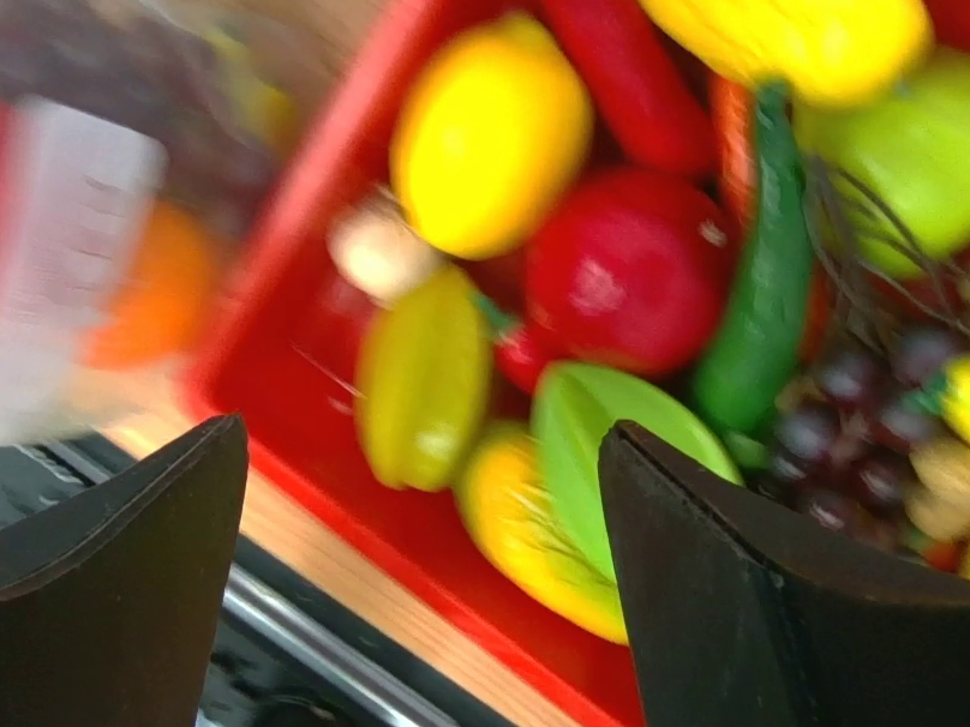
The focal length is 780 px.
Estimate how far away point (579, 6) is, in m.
0.265
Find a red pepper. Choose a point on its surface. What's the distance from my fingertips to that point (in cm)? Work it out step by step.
Where the fingertips would meet: pixel (416, 434), depth ≈ 14.9 cm
Red pepper: pixel (656, 118), depth ≈ 28.2 cm
Ahead = object depth − fingertip depth = 28.2 − 14.9 = 13.3 cm
Right of the fingertips ≈ 8.7 cm
Down from the fingertips ≈ -10.0 cm
Straight-line distance = √(ahead² + right² + down²) = √(13.3² + 8.7² + (-10.0)²) = 18.8 cm
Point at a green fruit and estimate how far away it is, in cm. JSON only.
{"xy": [944, 145], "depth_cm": 23.6}
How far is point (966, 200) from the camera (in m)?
0.237
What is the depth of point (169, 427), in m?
0.430
